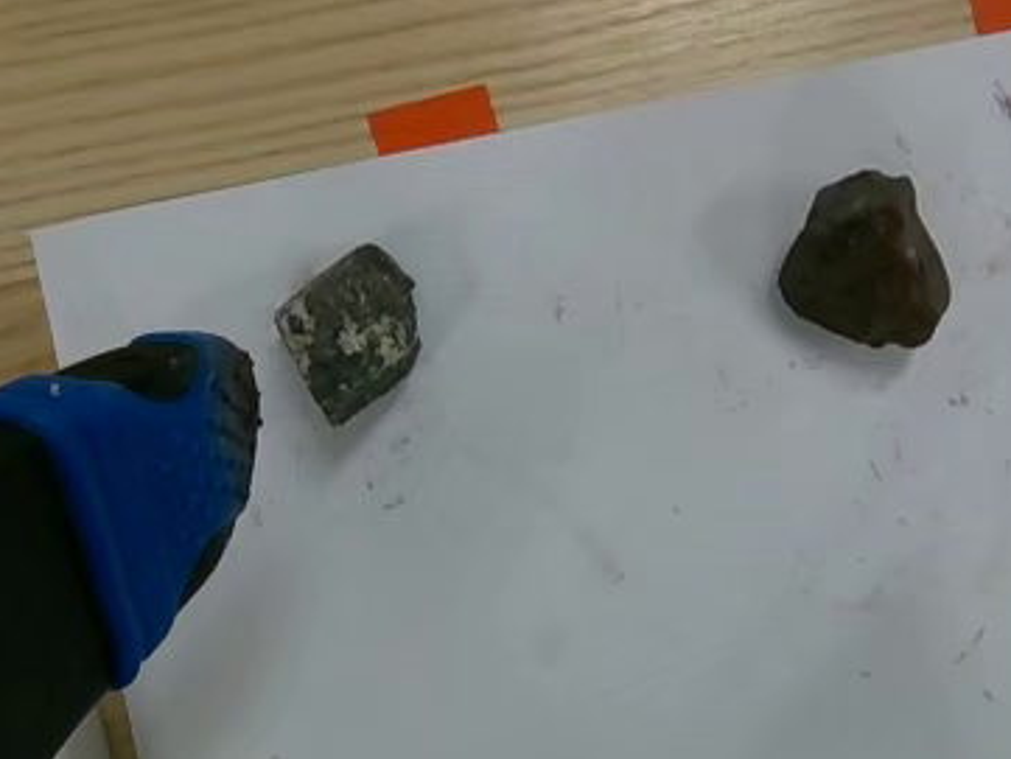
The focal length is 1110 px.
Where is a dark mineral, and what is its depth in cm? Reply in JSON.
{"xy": [866, 278], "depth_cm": 16.6}
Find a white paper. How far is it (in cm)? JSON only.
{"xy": [709, 670], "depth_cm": 18.1}
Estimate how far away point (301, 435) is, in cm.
17.9
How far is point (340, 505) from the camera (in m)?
0.179
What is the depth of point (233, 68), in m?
0.179
